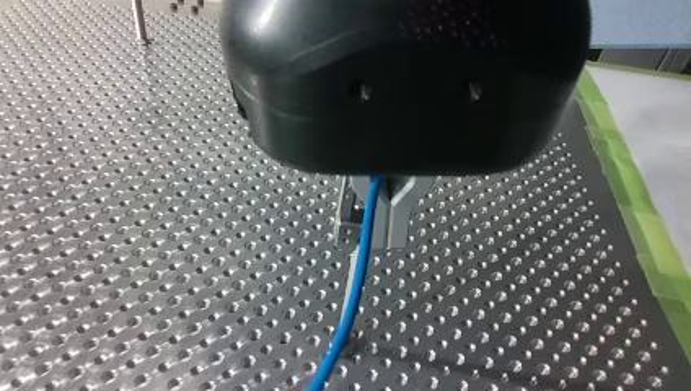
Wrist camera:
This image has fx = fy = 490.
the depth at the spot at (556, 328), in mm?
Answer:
roughly 374 mm
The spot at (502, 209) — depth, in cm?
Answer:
roughly 47 cm
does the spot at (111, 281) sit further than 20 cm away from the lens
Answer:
yes
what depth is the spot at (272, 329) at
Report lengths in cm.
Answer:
roughly 34 cm
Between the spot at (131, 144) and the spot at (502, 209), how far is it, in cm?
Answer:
roughly 36 cm
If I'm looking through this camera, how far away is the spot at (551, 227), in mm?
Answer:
roughly 454 mm
